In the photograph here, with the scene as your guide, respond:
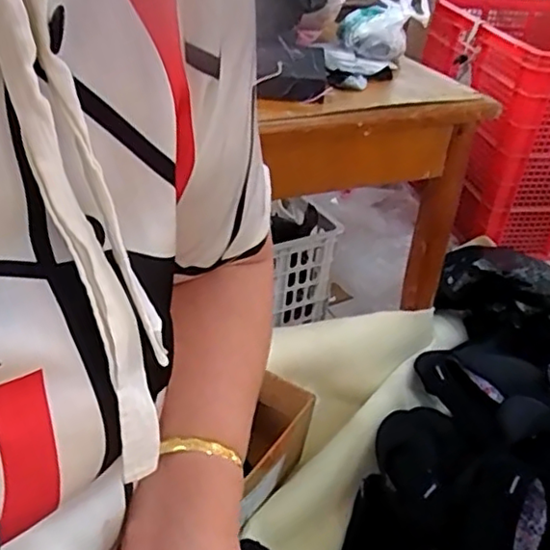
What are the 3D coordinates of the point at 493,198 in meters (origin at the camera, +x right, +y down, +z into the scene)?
(0.531, -0.185, 1.525)

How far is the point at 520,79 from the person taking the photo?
142.2cm

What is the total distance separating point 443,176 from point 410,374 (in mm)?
355

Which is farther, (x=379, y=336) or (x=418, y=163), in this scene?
(x=379, y=336)

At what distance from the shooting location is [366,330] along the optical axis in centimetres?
110.7

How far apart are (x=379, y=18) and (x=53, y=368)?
0.906 m

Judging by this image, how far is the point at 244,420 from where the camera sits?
1.173 ft

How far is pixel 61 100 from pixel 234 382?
0.210m

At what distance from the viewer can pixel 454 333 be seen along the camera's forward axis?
123.9 centimetres

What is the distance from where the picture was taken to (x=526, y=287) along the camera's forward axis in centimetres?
118.5

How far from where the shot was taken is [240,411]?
358mm

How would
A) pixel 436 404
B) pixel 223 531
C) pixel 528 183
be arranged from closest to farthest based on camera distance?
pixel 223 531 → pixel 436 404 → pixel 528 183

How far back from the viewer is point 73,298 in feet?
0.746

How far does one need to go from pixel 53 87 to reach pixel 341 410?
95.8cm

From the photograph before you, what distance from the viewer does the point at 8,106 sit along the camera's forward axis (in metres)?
0.195

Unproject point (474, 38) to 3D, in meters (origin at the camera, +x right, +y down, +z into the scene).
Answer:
(0.515, -0.613, 1.624)

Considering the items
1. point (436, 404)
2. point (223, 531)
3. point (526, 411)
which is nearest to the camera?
point (223, 531)

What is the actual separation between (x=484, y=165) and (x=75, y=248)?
1478 mm

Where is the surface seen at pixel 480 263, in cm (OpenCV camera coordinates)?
(40.0, -2.2, 122.2)

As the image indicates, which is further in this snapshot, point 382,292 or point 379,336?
point 382,292

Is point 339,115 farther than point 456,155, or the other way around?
point 456,155

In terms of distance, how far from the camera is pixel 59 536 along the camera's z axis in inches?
11.63

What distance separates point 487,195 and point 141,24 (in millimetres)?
1443
